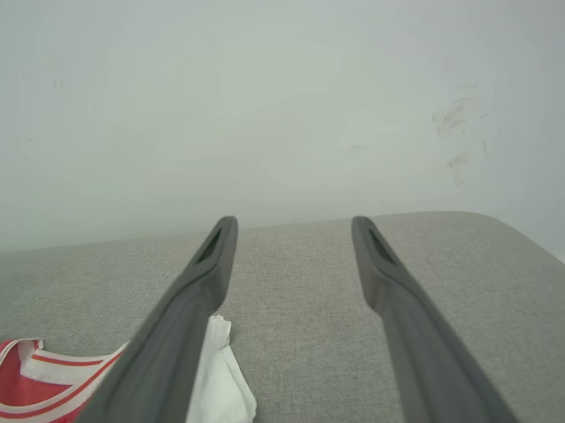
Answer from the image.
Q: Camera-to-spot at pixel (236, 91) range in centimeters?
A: 52.7 cm.
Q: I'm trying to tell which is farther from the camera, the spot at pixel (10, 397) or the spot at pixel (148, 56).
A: The spot at pixel (148, 56).
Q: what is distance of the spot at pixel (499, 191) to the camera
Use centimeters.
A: 61.2 cm.
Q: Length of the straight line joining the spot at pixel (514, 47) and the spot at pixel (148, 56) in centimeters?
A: 66.1 cm.
